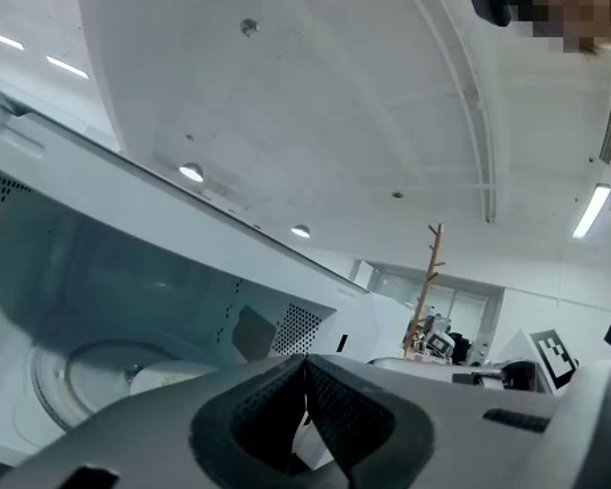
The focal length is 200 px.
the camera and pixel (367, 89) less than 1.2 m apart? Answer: no
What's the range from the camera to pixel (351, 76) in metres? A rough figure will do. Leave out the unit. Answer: 2.2
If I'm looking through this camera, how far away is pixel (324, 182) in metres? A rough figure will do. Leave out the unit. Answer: 4.5
